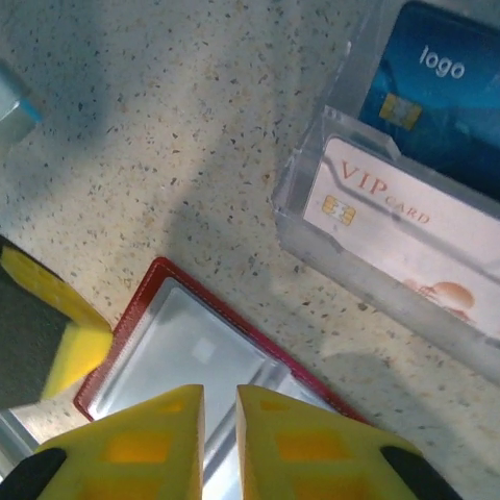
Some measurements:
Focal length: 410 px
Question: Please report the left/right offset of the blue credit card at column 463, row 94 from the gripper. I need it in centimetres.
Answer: right 6.5 cm

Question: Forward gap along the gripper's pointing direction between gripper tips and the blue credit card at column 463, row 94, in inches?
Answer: 1.9 in

